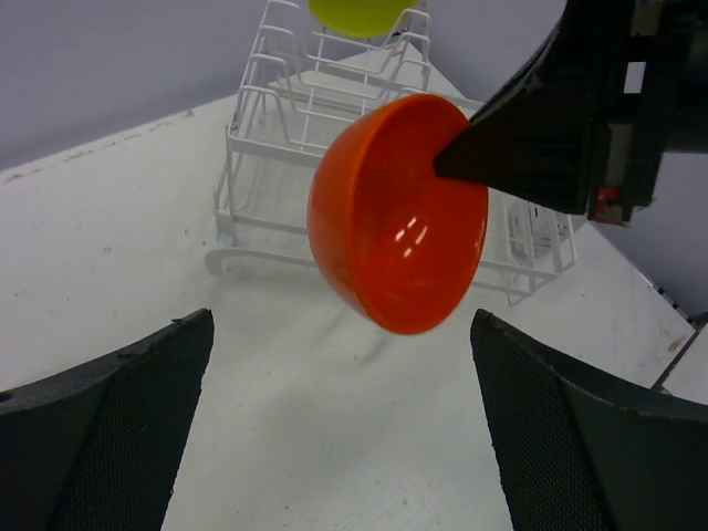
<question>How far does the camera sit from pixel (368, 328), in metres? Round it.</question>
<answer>The camera is 0.53 m from pixel (368, 328).</answer>
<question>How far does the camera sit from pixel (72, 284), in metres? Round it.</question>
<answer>The camera is 0.48 m from pixel (72, 284).</answer>
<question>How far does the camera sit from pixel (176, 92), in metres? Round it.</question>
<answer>The camera is 0.62 m from pixel (176, 92).</answer>
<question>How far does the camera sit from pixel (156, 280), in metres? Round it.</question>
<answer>The camera is 0.50 m from pixel (156, 280).</answer>
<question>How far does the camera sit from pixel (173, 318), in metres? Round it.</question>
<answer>The camera is 0.49 m from pixel (173, 318).</answer>
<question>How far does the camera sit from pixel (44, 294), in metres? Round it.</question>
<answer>The camera is 0.46 m from pixel (44, 294).</answer>
